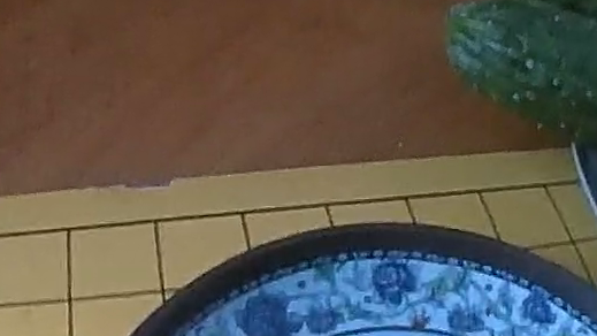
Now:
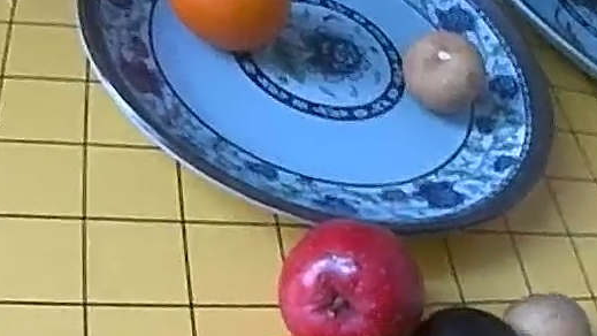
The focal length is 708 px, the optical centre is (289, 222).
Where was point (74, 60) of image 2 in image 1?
out of view
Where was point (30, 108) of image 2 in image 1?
out of view
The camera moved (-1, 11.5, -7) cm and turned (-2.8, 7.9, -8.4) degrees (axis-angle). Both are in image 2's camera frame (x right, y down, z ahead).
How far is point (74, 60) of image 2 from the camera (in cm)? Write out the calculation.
Match in image 1: out of view, so can't triangulate
Depth by eye ≈ 18.6 cm
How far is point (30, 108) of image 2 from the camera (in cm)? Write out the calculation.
Match in image 1: out of view, so can't triangulate
Depth by eye ≈ 17.2 cm
